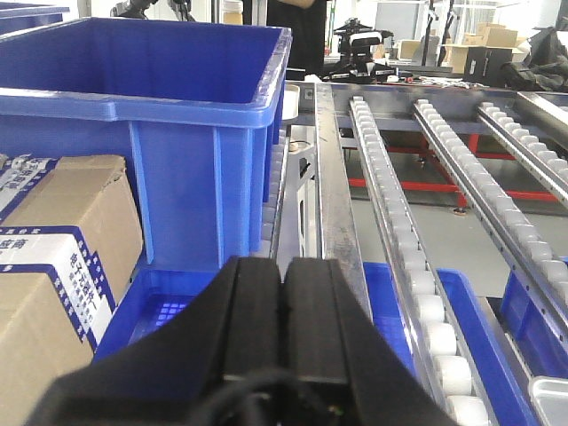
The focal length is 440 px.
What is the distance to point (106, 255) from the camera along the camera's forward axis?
33.1 centimetres

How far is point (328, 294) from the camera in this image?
0.326ft

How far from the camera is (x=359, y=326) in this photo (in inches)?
3.48

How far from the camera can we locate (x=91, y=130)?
351 mm

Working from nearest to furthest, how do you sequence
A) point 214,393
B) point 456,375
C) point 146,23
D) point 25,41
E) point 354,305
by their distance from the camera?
point 214,393 < point 354,305 < point 456,375 < point 25,41 < point 146,23

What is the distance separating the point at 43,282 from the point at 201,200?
0.482 ft

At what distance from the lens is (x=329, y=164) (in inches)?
24.62

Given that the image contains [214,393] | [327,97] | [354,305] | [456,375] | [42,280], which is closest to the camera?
[214,393]

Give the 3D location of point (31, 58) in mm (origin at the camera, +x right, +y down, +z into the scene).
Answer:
(-306, -172, 564)

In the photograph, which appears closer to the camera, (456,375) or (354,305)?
(354,305)

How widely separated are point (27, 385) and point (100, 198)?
0.128m

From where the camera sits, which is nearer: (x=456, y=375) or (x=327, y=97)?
(x=456, y=375)

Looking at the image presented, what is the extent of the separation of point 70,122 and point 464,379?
0.362 m

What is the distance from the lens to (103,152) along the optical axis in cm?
36.1

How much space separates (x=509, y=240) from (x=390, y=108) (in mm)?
598

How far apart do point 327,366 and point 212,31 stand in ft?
2.340

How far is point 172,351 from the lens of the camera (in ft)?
0.242

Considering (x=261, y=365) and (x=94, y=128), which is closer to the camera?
(x=261, y=365)

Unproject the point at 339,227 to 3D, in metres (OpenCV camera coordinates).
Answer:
(0.068, 0.035, 0.456)

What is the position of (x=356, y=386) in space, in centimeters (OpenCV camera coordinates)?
(1.3, 3.1, 7.0)

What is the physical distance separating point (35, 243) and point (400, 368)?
0.265 meters

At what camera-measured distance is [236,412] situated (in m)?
0.068

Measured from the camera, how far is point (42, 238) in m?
0.283
